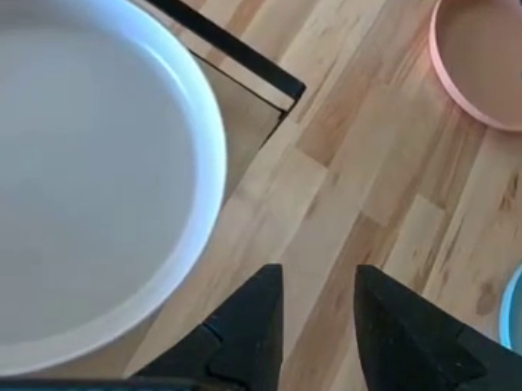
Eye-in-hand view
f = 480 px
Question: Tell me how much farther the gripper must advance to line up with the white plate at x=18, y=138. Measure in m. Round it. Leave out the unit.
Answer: 0.13

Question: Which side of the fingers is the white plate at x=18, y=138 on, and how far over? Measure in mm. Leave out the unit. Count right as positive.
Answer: -137

